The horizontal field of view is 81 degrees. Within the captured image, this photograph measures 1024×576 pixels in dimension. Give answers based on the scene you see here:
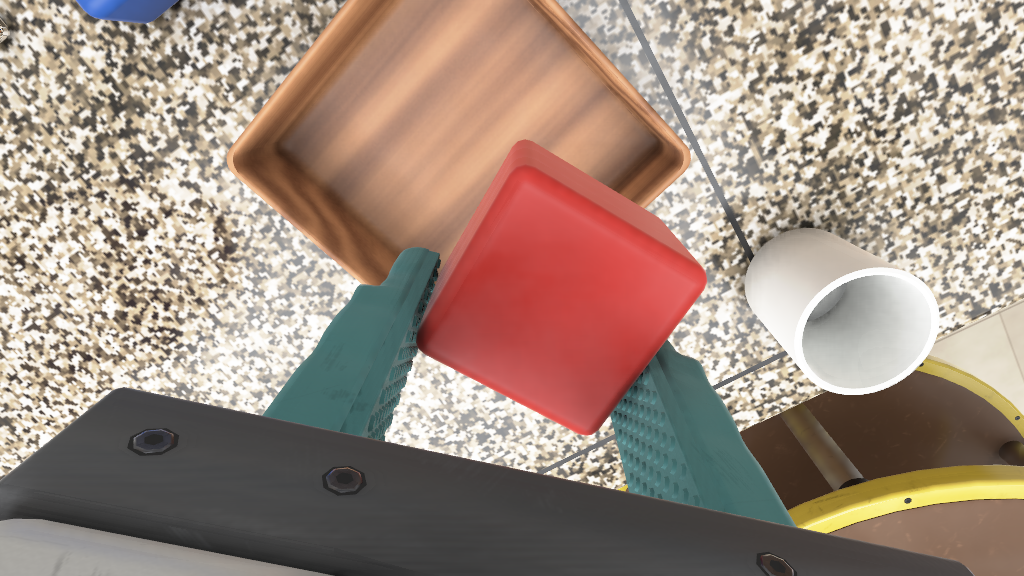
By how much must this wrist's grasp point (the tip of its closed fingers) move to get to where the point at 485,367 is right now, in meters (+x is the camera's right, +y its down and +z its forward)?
(-0.009, 0.012, -0.049)

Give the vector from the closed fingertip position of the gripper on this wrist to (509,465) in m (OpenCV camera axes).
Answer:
(-0.005, 0.133, 0.284)

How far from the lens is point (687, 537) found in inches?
2.78

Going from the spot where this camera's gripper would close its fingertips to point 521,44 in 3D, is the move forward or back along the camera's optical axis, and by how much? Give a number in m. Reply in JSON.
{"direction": "forward", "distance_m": 0.171}

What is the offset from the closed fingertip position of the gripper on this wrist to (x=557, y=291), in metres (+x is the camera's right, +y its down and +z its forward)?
(0.007, -0.006, -0.056)

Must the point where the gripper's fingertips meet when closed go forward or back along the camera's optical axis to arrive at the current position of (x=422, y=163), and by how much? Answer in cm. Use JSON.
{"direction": "forward", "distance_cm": 19.7}

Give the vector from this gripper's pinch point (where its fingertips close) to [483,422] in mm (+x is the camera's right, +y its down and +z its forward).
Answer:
(-24, 96, 270)

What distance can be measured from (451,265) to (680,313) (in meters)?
0.054

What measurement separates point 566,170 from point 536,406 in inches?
2.27

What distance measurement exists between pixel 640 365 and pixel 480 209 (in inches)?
2.17

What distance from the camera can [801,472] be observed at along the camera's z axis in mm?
738

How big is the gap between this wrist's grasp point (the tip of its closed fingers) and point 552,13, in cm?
18.9

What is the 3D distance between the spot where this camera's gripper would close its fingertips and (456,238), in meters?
0.222

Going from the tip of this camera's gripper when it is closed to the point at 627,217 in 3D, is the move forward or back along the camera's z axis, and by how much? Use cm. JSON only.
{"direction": "back", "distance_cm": 5.2}

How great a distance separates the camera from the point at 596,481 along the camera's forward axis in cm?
47.3

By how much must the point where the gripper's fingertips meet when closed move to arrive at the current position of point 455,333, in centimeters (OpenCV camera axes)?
(-1.5, 0.4, -5.2)

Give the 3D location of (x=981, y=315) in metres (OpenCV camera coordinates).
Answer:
(0.326, 0.019, 0.417)

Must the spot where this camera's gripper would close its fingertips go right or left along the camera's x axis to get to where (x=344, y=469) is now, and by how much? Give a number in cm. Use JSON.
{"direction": "left", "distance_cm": 2.2}

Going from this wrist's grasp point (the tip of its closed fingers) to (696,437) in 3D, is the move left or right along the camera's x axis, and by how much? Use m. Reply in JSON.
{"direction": "right", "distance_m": 0.032}

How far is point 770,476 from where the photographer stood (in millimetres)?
741
